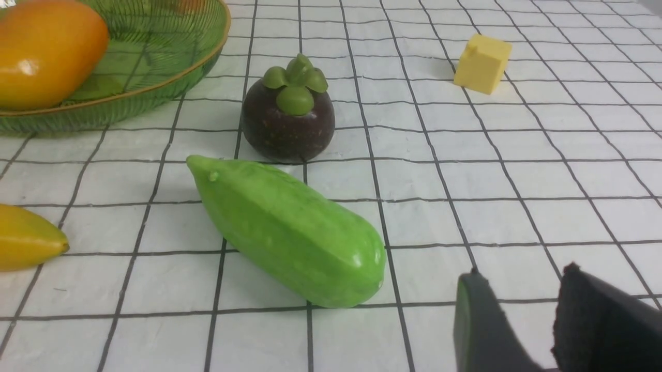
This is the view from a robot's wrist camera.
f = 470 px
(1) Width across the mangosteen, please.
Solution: 6.5 cm.
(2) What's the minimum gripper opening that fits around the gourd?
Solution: 4.9 cm.
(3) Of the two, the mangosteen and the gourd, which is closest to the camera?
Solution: The gourd.
